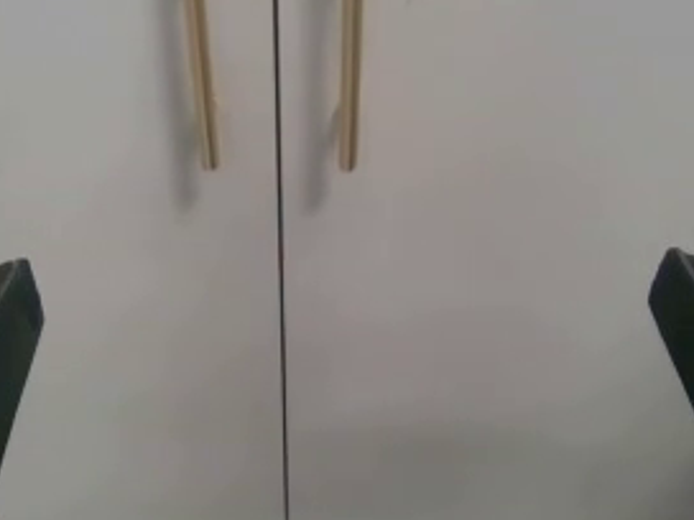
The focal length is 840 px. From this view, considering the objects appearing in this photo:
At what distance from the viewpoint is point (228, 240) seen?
1.819ft

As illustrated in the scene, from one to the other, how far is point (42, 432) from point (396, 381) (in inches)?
11.48

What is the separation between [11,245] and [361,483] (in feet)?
1.198

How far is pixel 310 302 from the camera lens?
59.4 cm

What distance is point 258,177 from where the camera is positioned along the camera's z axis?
52.6 centimetres

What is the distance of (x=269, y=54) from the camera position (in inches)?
18.73

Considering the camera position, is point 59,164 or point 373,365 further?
point 373,365

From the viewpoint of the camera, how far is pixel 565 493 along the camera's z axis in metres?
0.756

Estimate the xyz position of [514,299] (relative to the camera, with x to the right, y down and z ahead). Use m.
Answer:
(0.119, 0.029, 0.606)

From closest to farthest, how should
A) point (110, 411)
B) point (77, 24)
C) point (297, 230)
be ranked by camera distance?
1. point (77, 24)
2. point (297, 230)
3. point (110, 411)

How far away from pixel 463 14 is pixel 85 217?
0.866ft

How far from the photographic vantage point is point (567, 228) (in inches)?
22.40

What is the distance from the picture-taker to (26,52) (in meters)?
0.462

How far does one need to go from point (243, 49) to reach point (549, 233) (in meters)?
0.239

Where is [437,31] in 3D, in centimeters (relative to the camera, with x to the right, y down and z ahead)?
(4.9, -12.6, 47.6)

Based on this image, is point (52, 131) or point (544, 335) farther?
point (544, 335)

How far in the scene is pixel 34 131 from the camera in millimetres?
492

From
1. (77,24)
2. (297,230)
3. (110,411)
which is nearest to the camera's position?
(77,24)

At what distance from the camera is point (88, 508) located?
725 millimetres

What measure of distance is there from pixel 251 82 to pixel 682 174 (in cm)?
28.1

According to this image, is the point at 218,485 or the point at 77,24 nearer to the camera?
the point at 77,24

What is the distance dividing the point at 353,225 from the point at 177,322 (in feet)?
0.491

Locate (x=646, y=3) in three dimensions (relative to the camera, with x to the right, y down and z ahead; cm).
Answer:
(16.3, -13.9, 47.7)
